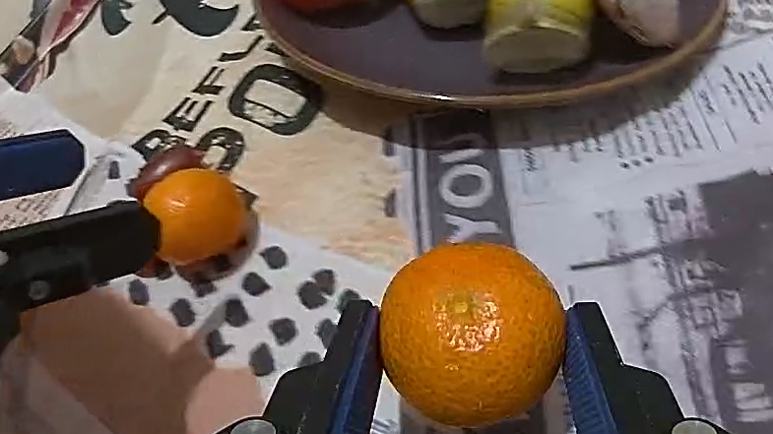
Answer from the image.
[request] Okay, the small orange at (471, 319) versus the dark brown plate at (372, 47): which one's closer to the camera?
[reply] small orange
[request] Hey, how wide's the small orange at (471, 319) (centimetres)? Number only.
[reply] 3.4
